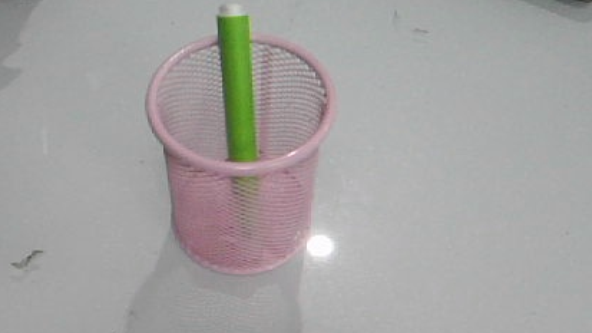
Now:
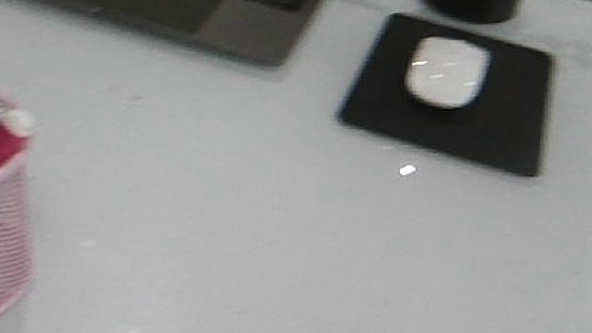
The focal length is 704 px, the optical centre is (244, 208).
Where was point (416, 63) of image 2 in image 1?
out of view
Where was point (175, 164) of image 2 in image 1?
[458, 116]
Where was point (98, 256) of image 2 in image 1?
[373, 216]
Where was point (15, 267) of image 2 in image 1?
[298, 226]
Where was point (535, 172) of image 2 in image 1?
out of view
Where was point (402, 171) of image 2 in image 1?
out of view
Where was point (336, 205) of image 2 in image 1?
out of view
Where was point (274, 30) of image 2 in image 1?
out of view
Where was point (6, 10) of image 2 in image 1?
out of view
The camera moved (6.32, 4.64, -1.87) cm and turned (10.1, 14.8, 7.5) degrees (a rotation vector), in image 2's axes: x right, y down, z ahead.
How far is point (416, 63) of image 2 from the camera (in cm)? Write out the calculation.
Same point in image 1: out of view, so can't triangulate
Depth ≈ 60.8 cm
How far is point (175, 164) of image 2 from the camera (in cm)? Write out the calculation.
Same point in image 1: (458, 116)
Lens distortion: small
Corrected for the turn = (458, 116) rotated by (-10.1, -14.8, -7.5) degrees = (264, 228)
Shift in x = 264 − 175 = 89 px
Pixels from centre = 264 − 244 = 20 px
Depth = (focal length × move right − pixels from centre × move ahead) / shift = (704 × 6.32 − 20 × (-1.87)) / 89 = (4449.28 − (-37.4)) / 89 = 4486.68 / 89 = 50.4 cm
